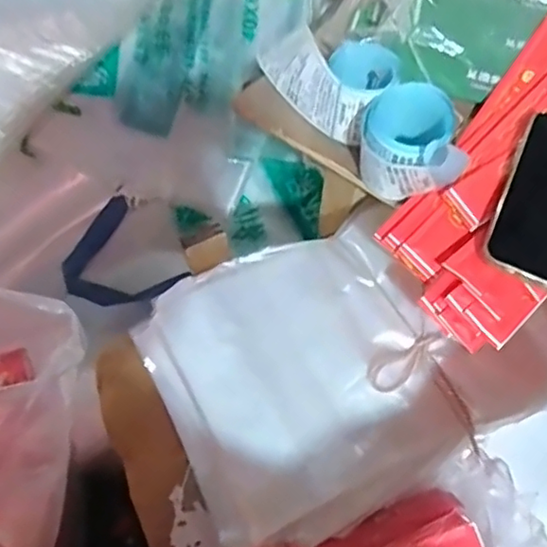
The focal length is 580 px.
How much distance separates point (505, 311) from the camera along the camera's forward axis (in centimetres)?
39.2

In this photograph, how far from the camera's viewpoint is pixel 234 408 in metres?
0.456

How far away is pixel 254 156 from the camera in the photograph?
0.774 meters

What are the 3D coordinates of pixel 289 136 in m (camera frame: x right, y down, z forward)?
(0.015, -0.109, 0.500)

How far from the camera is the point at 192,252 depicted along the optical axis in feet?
1.536

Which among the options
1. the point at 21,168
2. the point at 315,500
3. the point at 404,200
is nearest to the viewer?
the point at 315,500

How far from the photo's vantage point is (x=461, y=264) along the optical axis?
1.332 ft

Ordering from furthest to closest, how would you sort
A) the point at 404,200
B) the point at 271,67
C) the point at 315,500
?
the point at 271,67 → the point at 404,200 → the point at 315,500

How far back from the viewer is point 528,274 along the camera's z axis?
0.393m

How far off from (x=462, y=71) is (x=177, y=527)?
44.4 centimetres

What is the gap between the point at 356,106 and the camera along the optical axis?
0.458 meters

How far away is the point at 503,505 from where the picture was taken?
0.427 metres

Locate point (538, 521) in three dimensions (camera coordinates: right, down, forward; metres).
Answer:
(0.221, 0.207, 0.446)

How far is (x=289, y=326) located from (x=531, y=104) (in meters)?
0.263

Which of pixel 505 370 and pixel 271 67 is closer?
pixel 505 370

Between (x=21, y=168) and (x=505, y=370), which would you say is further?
(x=21, y=168)

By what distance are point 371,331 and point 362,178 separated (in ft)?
0.400

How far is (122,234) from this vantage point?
77.3 centimetres

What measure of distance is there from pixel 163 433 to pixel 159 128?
0.425m

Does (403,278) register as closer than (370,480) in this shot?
No

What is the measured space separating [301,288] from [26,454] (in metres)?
0.239

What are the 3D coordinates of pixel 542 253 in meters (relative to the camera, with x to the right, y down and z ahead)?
(0.187, -0.013, 0.396)

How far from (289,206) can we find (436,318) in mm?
415
